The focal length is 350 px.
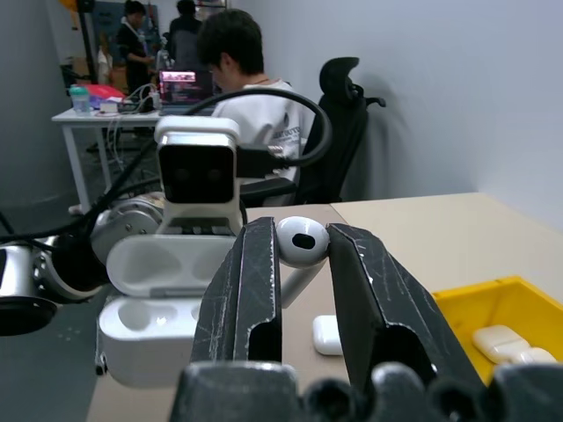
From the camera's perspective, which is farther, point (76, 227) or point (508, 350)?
point (508, 350)

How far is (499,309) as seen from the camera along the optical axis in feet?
1.279

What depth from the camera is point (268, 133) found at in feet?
3.776

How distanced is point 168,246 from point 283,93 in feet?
0.482

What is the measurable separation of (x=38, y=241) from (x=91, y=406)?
0.162 metres

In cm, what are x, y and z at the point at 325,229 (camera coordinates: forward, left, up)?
(10.2, -1.4, -0.6)

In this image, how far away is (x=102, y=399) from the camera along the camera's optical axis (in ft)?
1.058

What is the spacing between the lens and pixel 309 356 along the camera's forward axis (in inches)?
14.37

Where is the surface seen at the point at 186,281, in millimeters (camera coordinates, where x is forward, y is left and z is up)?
(159, 41, -33)

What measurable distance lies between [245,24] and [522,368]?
3.911 ft

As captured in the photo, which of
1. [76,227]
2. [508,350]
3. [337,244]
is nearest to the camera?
[337,244]

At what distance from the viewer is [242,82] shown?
45.34 inches

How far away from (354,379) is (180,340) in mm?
80

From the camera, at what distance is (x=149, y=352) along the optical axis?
0.411 feet

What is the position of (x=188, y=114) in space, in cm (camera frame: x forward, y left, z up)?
(25.2, 6.4, 7.0)

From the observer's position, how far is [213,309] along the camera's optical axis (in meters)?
0.063

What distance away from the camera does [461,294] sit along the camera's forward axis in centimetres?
36.1

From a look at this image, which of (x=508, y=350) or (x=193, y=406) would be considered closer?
(x=193, y=406)

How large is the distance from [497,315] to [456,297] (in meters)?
0.077

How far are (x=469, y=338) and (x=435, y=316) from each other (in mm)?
391

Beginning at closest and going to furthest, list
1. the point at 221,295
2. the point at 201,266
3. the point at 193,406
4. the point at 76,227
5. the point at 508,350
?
the point at 193,406 → the point at 221,295 → the point at 201,266 → the point at 76,227 → the point at 508,350

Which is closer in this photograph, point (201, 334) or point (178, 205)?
point (201, 334)

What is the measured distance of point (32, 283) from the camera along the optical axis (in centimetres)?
28.2
